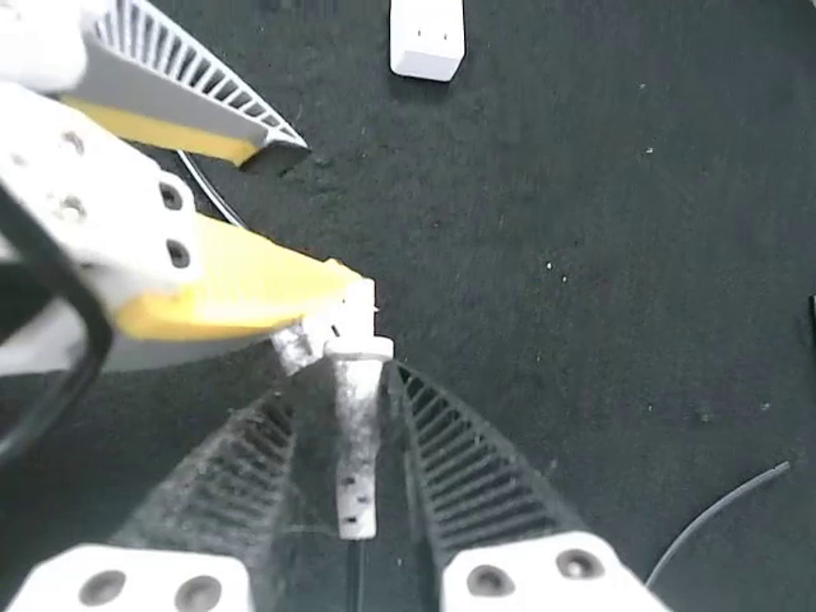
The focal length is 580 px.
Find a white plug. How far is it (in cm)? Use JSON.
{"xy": [426, 26], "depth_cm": 24.2}
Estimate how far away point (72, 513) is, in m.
0.189
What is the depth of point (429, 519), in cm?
8.2
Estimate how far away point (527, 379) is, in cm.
23.6
